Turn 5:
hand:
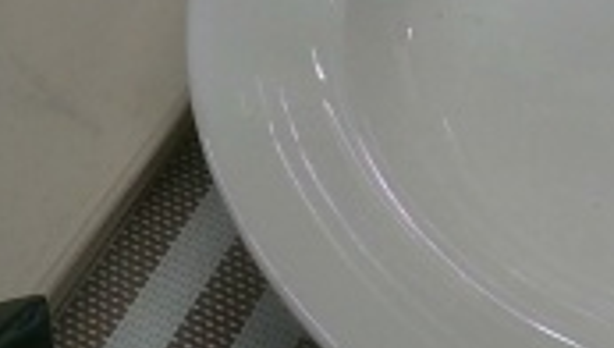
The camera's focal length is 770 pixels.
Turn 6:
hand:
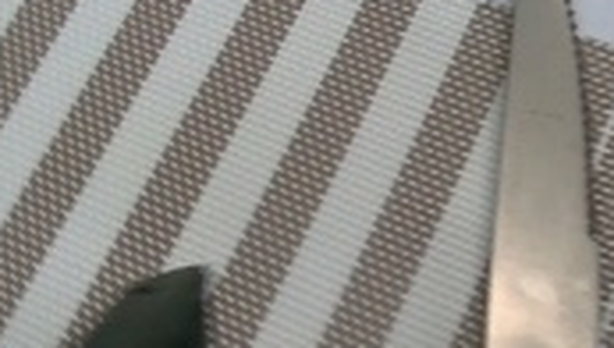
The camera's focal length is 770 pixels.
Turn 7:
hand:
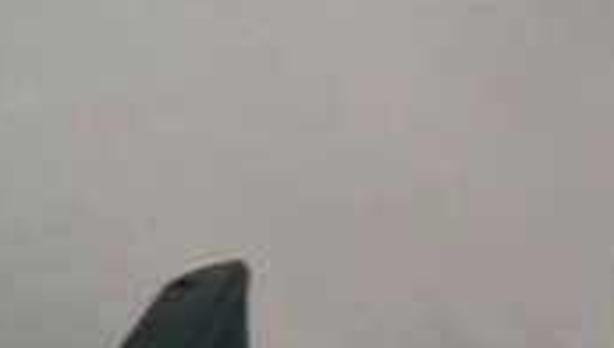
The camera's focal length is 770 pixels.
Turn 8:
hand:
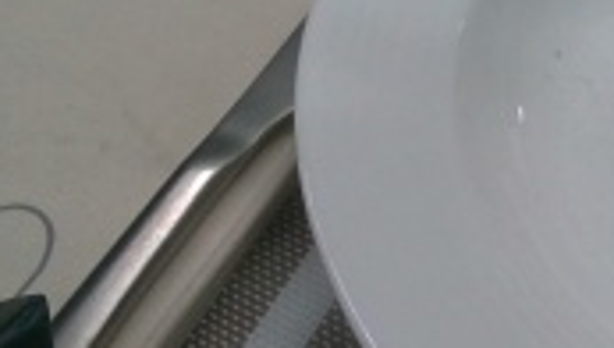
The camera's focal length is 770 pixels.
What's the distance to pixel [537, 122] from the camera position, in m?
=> It's roughly 0.167 m from the lens.
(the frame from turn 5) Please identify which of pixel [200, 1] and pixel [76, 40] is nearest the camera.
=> Pixel [200, 1] sits closer.
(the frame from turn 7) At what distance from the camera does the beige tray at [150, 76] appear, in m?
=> It's 0.193 m away.
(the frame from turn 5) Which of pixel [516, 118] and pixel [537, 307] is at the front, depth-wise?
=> Should be pixel [537, 307].
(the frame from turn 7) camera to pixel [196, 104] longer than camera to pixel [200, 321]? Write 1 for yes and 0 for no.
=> 1
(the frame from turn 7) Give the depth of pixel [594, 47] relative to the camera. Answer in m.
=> Estimated at 0.171 m.
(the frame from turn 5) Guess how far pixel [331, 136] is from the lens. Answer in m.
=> Looks like 0.143 m.
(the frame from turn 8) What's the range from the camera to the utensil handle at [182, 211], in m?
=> The utensil handle at [182, 211] sits about 0.170 m away.
